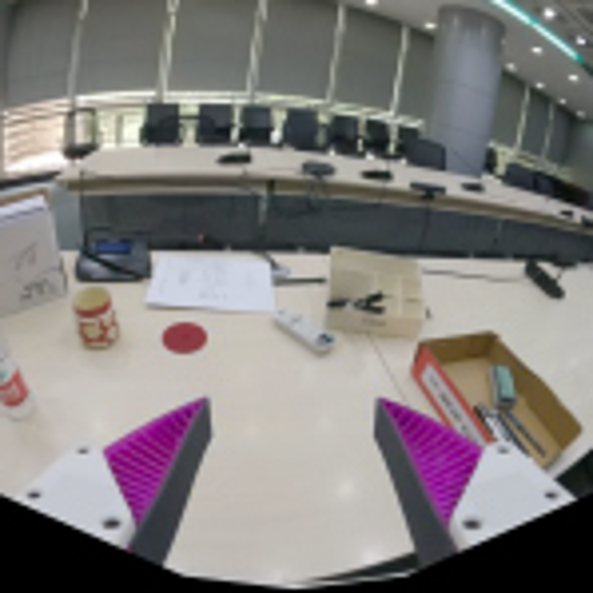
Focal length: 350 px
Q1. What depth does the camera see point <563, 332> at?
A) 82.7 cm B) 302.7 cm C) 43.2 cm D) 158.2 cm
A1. A

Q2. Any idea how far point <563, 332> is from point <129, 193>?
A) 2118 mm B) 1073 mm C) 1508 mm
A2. A

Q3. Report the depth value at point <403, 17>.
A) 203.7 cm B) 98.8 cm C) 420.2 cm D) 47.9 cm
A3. C

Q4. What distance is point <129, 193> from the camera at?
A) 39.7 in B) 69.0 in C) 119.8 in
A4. B

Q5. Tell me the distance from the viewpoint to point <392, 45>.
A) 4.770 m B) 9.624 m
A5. A

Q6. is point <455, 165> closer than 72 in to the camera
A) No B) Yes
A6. A

